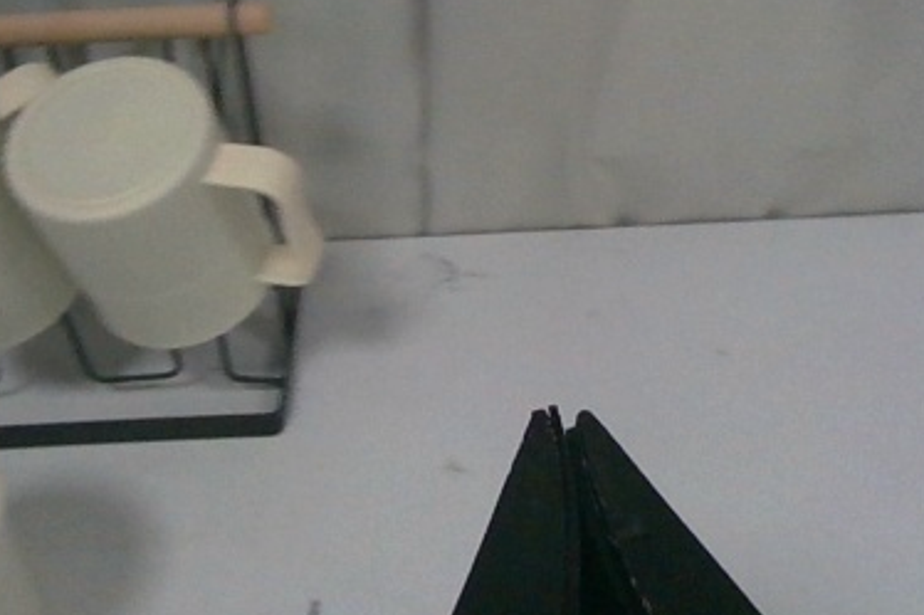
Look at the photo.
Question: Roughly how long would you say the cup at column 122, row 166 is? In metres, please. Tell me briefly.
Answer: The physical length of the cup at column 122, row 166 comes to roughly 0.118 m.

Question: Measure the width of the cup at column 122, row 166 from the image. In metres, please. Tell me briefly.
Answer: The breadth of the cup at column 122, row 166 is about 0.075 m.

